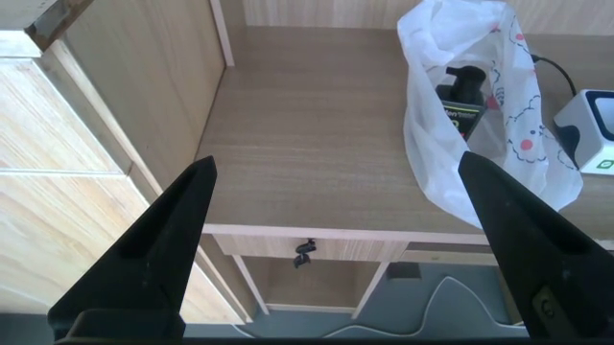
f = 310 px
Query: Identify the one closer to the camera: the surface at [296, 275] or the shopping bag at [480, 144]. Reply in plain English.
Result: Comparing the surface at [296, 275] with the shopping bag at [480, 144], the nearer to the camera is the shopping bag at [480, 144].
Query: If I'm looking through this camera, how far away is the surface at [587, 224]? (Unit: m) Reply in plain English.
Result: The surface at [587, 224] has a depth from the camera of 0.416 meters.
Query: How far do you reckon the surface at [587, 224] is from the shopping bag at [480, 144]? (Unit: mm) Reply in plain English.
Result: The distance separating the surface at [587, 224] and the shopping bag at [480, 144] is roughly 165 millimeters.
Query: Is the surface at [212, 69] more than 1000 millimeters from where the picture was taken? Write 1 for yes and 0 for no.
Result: 0
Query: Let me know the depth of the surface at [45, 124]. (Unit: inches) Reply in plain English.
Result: Relative to the camera, the surface at [45, 124] sits at a depth of 9.9 inches.
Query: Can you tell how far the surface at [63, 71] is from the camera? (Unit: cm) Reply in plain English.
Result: The depth of the surface at [63, 71] is 22.4 centimeters.
